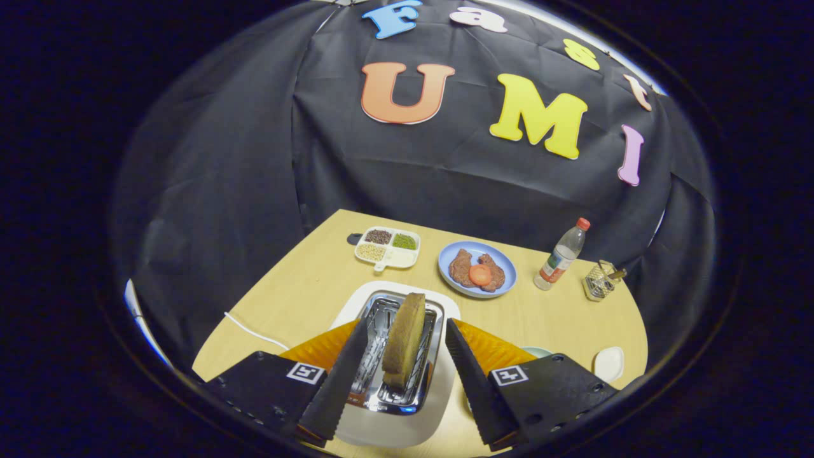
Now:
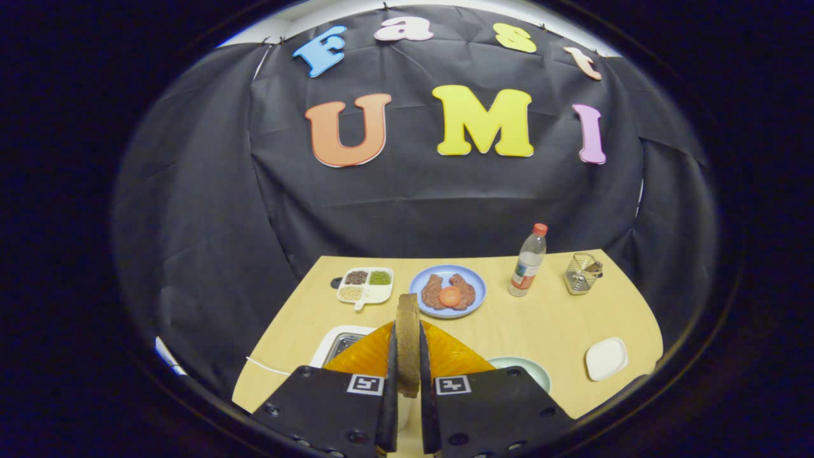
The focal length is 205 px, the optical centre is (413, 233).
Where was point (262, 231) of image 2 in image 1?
[281, 175]
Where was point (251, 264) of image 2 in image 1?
[258, 209]
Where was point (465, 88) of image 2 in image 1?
[529, 82]
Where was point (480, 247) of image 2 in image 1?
[505, 235]
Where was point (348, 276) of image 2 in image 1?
[369, 233]
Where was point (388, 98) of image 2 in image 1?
[452, 71]
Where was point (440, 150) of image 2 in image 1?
[492, 130]
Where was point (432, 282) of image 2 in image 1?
[461, 256]
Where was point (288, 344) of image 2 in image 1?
[281, 302]
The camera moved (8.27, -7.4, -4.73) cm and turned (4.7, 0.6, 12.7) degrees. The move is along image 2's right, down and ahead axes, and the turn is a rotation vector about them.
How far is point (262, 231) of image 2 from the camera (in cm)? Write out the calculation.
In image 1: (281, 175)
Lens distortion: too large to triangulate
Depth by eye ≈ 68.5 cm
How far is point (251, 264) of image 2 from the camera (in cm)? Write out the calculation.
In image 1: (258, 209)
Lens distortion: too large to triangulate
Depth by eye ≈ 62.6 cm
